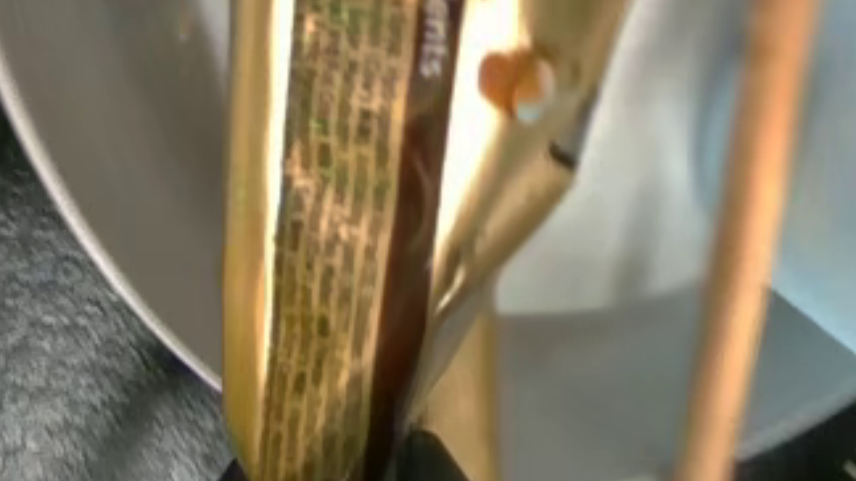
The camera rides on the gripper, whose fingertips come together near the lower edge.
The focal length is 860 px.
pointing at the plate at pixel 88,93: required horizontal and vertical move
I need it in m.
The horizontal and vertical correction to target the plate at pixel 88,93 is 0.027 m to the left and 0.040 m up.

